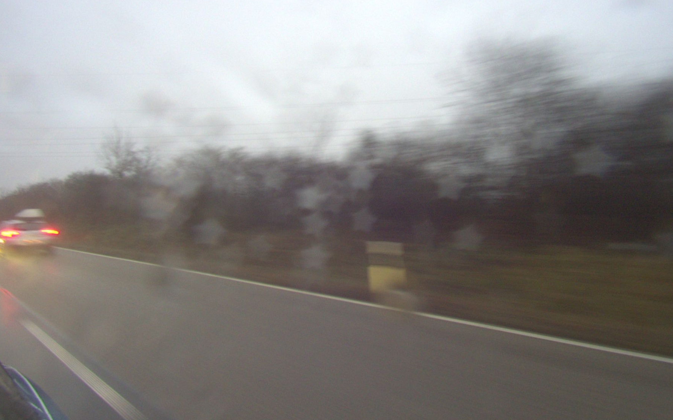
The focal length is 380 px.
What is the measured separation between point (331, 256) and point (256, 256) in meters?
3.38

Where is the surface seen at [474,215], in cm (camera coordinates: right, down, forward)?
(367, 14, 1004)

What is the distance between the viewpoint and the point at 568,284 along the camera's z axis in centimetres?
705

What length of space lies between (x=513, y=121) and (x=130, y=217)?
25.2m

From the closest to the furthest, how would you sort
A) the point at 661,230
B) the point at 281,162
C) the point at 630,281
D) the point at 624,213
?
the point at 630,281, the point at 661,230, the point at 624,213, the point at 281,162

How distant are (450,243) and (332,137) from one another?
6.66 metres

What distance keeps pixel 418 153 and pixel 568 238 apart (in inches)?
214

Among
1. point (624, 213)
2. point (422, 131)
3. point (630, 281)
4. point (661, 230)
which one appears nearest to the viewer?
point (630, 281)

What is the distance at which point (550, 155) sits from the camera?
8.82 m

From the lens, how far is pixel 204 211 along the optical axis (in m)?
19.0

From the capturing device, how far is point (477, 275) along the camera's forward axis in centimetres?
818

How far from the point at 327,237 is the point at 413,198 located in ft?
9.92

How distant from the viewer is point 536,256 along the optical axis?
800cm

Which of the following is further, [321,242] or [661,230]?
[321,242]

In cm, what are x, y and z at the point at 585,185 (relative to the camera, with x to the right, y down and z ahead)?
(550, -53, 832)

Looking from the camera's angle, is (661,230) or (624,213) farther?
(624,213)

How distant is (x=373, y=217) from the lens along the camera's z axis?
39.8ft

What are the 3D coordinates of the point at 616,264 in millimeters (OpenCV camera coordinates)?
(5317, 995, 7147)

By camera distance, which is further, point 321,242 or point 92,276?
point 321,242

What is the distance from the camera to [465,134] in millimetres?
10646

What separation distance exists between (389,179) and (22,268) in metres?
11.8

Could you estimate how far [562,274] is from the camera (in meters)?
7.35

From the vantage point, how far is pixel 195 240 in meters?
17.3
